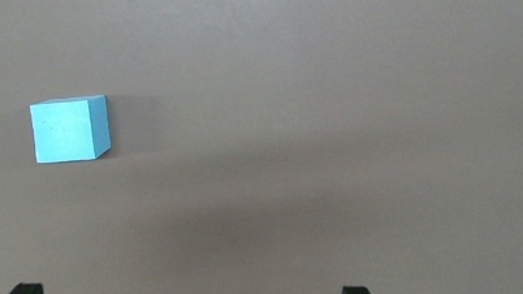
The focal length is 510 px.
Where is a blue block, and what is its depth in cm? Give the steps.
Pixel: (70, 126)
Endpoints: (33, 133), (109, 126)
Span in the image = sqrt((109 - 33)^2 + (133 - 126)^2) = 76 px
Real span: about 7.7 cm
Depth = focal length * real span / span in the image = 510 * 7.7 / 76 = 51.7 cm
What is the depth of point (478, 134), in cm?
54.8
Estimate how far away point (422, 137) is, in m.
0.551
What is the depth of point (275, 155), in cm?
56.0
